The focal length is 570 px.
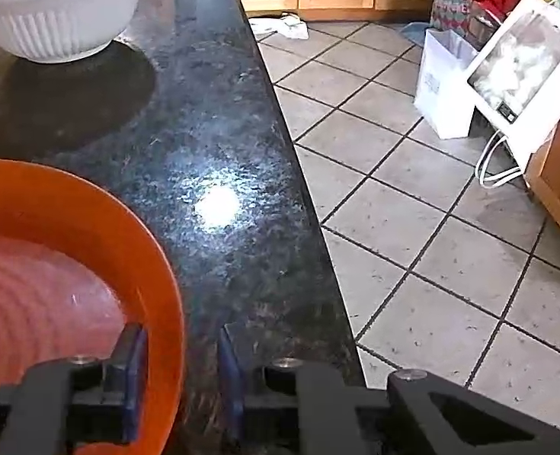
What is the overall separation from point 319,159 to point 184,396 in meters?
1.802

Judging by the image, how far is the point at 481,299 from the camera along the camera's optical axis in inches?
58.77

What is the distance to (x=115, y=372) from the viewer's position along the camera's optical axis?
98mm

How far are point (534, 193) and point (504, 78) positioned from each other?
0.468 meters

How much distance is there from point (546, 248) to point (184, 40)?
157.9 cm

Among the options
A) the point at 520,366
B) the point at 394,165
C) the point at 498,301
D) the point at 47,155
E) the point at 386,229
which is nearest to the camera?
the point at 47,155

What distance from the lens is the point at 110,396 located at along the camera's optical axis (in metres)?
0.091

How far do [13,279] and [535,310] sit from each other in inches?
59.60

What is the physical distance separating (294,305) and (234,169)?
78 mm

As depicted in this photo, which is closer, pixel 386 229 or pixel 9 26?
pixel 9 26

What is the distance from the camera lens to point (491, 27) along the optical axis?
194.2cm

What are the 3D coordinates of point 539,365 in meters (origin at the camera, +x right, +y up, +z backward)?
(0.669, -0.349, -1.314)

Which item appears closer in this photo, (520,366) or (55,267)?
(55,267)

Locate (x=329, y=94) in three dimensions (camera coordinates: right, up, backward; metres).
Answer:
(0.208, 0.533, -2.251)

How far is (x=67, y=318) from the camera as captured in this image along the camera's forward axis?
17.7 centimetres

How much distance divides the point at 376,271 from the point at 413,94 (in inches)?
40.90

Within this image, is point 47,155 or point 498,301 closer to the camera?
point 47,155

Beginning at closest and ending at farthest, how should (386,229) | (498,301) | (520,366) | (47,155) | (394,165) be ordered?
(47,155)
(520,366)
(498,301)
(386,229)
(394,165)

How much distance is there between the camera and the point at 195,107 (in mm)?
281

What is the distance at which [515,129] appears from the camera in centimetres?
138.5

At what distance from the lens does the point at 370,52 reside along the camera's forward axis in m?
2.556

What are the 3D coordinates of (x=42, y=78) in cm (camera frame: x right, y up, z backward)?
(-13.8, 8.8, -30.5)

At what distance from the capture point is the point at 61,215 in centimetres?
20.2
